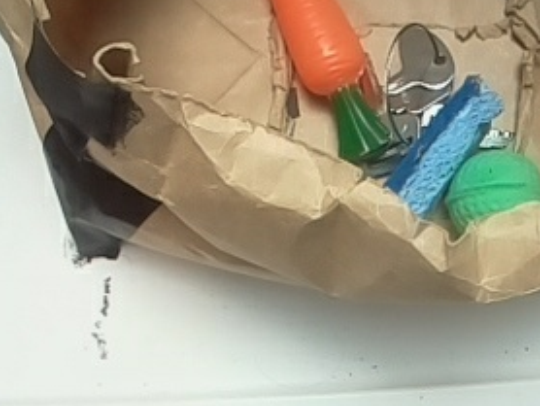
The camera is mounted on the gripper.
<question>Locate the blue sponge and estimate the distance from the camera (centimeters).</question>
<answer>(447,144), 25.6cm</answer>
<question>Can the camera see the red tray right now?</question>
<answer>no</answer>
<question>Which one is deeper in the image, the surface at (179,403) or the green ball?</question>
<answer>surface at (179,403)</answer>
